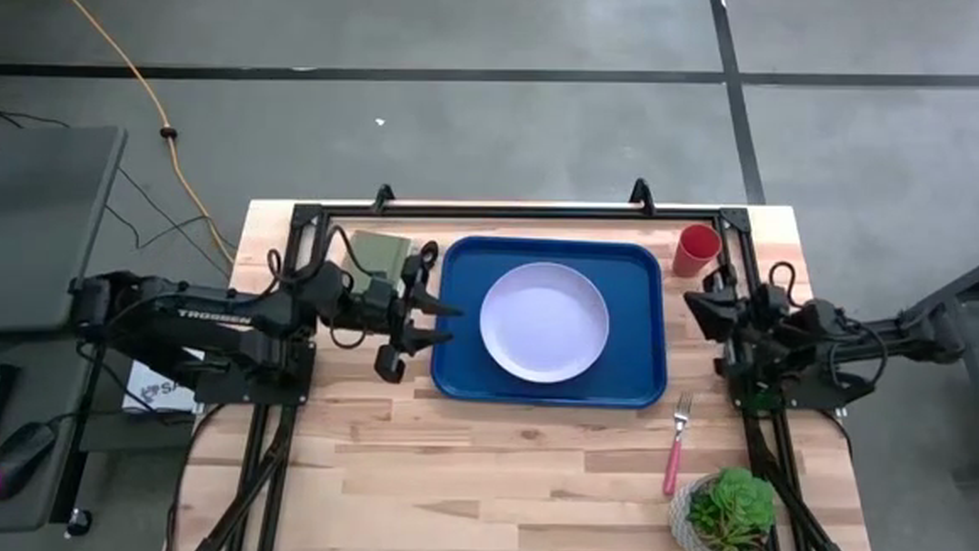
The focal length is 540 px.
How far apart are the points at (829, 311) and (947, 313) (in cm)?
28.1
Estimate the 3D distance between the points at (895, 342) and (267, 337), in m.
1.01
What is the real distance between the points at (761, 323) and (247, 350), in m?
0.80
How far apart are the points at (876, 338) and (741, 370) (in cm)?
27.0
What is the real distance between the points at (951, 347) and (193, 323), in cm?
118.7
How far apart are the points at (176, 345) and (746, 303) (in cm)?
85.4
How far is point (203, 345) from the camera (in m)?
0.82
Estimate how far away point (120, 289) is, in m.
0.73
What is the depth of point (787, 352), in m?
0.82
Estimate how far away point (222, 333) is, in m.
0.85
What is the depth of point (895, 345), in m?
0.85
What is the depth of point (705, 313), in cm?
78.2
